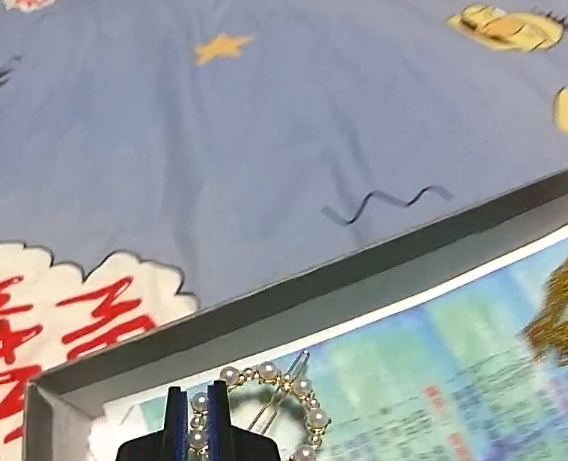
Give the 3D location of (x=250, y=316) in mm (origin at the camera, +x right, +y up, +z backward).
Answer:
(-10, -26, -138)

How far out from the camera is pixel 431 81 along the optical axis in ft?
0.901

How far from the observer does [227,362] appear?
0.146 metres

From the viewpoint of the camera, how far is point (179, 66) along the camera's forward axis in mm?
309

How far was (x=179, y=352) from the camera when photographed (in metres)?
0.135

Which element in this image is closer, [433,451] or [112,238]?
[433,451]

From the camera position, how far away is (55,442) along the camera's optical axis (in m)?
0.116

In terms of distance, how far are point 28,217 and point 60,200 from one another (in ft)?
0.065

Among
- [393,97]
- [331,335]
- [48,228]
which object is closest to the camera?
[331,335]

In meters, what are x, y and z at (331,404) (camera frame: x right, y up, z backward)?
(0.017, -0.056, -0.142)

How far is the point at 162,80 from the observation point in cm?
29.7

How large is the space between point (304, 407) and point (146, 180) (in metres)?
0.143

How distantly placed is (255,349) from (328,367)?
26mm

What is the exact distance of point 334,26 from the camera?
33.7 cm

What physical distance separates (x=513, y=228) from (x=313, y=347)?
9.2 cm

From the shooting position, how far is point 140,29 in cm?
36.6

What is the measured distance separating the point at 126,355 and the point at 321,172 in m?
0.129

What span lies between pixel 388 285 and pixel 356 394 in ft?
0.125

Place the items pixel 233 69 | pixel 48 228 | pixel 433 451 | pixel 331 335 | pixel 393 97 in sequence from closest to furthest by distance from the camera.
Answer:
1. pixel 433 451
2. pixel 331 335
3. pixel 48 228
4. pixel 393 97
5. pixel 233 69

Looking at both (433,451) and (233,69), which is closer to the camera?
(433,451)

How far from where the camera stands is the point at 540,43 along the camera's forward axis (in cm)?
31.8

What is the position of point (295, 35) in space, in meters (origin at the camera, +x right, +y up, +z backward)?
(0.013, 0.148, -0.330)

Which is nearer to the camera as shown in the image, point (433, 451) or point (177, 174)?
point (433, 451)
